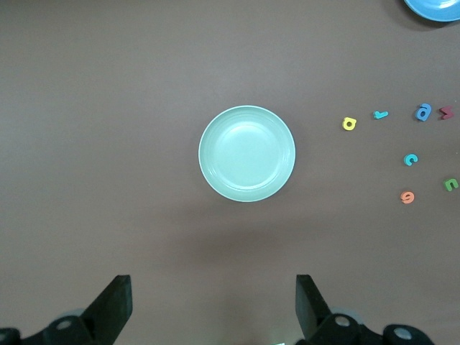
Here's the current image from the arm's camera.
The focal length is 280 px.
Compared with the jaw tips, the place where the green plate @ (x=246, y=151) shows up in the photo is higher.
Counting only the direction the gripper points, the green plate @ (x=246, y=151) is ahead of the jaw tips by 43 centimeters.
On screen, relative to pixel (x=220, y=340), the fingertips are higher.
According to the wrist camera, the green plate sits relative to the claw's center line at 8 centimeters up.
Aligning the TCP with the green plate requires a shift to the right.
